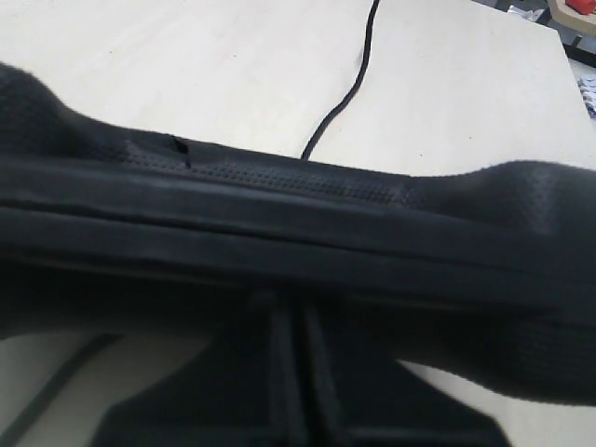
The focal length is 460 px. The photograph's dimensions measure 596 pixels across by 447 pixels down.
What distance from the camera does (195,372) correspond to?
68 millimetres

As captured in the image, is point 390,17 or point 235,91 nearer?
point 235,91

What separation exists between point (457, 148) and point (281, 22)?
0.275 m

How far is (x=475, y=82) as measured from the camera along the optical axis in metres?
0.562

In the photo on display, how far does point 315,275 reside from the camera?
8.6 cm

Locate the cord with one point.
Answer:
(355, 88)

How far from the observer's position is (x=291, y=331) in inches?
3.39

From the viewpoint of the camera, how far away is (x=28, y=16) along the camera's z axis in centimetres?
46.7

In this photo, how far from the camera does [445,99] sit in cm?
51.9

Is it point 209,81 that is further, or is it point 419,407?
point 209,81

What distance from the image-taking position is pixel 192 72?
456 millimetres

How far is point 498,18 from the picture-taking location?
73.9cm

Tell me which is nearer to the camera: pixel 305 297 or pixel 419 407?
pixel 419 407

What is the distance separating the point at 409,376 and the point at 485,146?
44.0 centimetres

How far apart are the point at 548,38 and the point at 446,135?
0.393m

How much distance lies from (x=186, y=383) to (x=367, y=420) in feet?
0.084

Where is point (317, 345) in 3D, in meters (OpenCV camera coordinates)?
(0.004, 0.024, 0.078)

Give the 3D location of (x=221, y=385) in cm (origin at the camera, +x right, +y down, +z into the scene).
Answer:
(-1.0, 2.5, 6.4)
